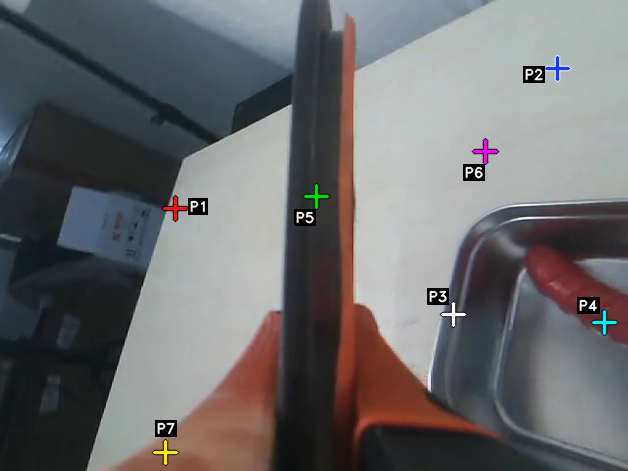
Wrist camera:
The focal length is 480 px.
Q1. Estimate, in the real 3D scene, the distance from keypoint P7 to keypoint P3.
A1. ~11 inches

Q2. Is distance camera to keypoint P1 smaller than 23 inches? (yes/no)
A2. no

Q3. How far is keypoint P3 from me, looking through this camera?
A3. ~13 inches

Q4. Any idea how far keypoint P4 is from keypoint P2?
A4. ~9 inches

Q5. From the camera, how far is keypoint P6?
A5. ~17 inches

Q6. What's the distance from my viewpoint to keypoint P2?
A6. ~16 inches

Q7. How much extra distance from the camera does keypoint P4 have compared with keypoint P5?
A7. ~8 inches

